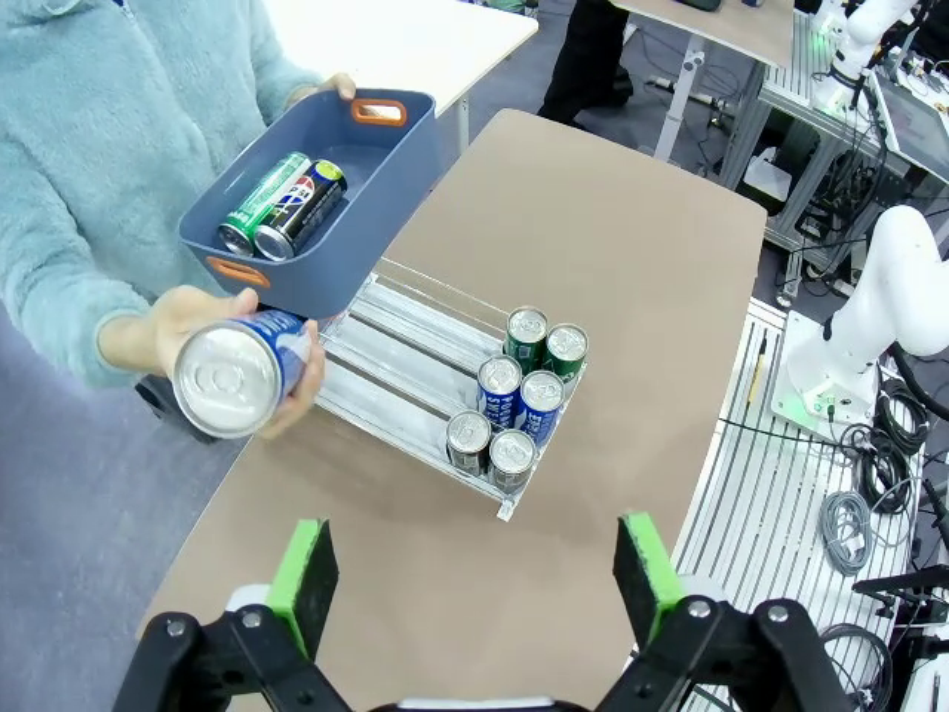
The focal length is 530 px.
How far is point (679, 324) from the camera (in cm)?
81.5
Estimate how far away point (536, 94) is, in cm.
254.1
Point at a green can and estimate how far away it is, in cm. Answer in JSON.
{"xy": [525, 322], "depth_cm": 64.7}
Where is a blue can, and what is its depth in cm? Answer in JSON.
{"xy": [498, 374], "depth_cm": 61.4}
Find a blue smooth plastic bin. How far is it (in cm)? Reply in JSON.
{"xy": [377, 200], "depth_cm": 51.7}
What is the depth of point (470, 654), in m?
0.594
